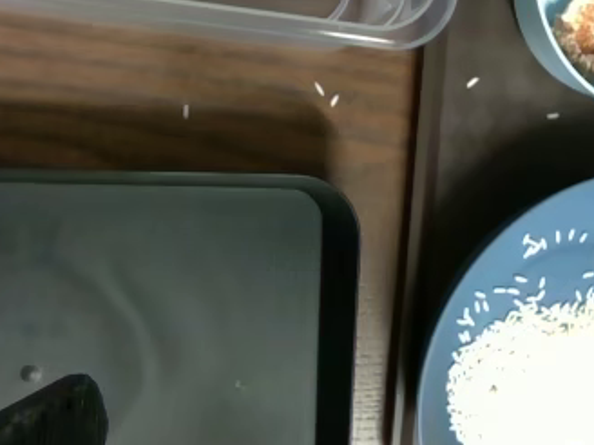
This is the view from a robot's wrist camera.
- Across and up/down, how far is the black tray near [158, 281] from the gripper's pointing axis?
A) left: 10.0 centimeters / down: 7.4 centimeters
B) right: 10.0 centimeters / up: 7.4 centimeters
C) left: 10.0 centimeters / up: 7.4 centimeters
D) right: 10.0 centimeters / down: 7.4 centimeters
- A) left: 10.0 centimeters / down: 7.4 centimeters
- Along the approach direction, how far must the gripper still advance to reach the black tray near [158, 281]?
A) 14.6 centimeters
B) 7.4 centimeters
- A) 14.6 centimeters
